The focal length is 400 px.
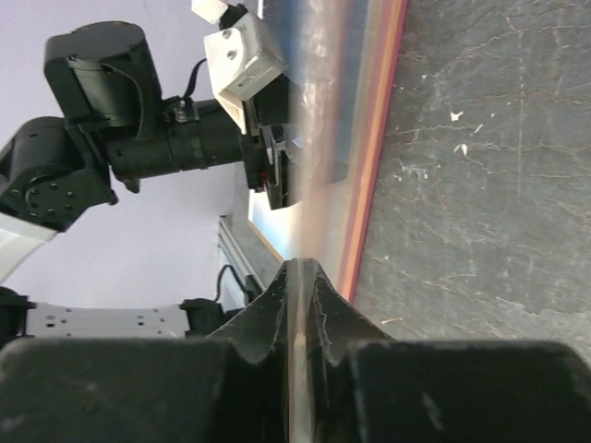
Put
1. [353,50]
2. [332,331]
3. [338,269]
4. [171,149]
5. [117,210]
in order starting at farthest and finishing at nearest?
[117,210] → [338,269] → [353,50] → [171,149] → [332,331]

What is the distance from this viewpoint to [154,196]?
82.2cm

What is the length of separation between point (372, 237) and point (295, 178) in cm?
9.3

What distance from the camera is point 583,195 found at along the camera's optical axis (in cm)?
20.8

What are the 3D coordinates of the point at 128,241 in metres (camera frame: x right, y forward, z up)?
(-0.346, 0.838, -0.042)

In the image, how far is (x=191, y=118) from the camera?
327 millimetres

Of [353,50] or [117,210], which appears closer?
[353,50]

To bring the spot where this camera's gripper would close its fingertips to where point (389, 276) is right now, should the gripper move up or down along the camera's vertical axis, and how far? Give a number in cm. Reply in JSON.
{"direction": "down", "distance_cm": 3.3}

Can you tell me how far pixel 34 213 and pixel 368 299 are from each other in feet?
1.003

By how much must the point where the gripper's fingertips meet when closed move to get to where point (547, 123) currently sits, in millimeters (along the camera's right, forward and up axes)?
(141, 73, 73)

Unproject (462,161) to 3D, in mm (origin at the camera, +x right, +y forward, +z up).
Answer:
(118, 279, 42)

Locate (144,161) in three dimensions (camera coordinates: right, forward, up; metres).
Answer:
(-0.123, 0.329, 0.049)

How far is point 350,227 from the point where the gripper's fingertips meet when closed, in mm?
257

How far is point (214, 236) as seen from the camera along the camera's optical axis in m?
0.923

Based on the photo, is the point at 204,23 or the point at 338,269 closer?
the point at 338,269

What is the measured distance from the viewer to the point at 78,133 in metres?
0.305

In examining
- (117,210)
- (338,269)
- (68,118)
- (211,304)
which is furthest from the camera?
(117,210)

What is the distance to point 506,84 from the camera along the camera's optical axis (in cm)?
24.3

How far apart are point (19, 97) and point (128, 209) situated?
0.263 metres

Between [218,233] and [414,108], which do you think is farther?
[218,233]

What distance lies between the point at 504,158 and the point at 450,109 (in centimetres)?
5.8

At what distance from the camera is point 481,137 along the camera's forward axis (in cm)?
26.3

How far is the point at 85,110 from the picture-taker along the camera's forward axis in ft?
0.956

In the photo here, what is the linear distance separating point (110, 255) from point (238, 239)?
278 millimetres

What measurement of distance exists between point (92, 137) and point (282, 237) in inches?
12.31

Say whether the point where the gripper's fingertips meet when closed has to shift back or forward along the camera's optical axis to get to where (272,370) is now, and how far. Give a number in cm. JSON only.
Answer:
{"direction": "back", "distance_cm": 10.7}

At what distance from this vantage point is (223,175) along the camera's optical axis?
0.866m
